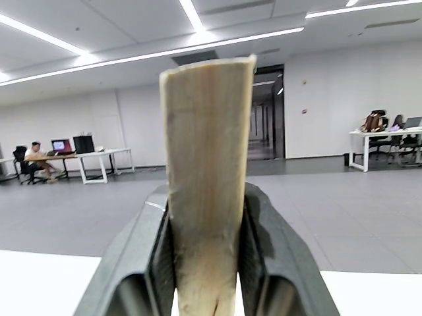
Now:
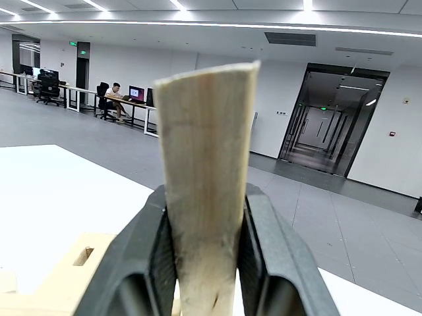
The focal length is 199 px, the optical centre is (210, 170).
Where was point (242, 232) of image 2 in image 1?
on the gripper
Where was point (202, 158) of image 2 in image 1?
moved
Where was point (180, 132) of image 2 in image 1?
moved
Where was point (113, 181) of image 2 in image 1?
[49, 265]
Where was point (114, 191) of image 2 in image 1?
[52, 276]
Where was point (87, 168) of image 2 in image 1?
[17, 261]
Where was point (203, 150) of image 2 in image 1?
moved
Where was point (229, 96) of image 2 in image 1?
moved
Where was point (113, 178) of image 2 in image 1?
[48, 261]
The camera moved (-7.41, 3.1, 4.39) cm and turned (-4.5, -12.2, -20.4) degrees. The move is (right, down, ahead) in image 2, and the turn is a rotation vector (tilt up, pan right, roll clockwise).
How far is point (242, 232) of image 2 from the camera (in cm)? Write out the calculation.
In image 1: it moves with the camera, so can't triangulate
Depth by eye ≈ 6.8 cm
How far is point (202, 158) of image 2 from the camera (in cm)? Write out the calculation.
In image 1: it moved, so can't triangulate
Depth by eye ≈ 5.6 cm
